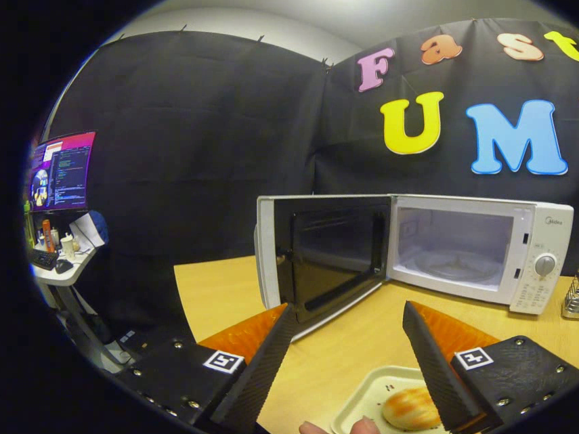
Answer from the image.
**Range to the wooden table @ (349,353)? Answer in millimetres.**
Looks like 247 mm.

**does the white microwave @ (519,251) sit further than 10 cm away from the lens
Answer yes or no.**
Yes.

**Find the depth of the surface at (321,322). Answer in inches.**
12.9 in from the camera.

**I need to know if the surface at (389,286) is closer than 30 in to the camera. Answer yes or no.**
Yes.

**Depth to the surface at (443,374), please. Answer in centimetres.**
Its depth is about 4.8 cm.

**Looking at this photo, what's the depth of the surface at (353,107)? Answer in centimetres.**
97.5 cm or so.

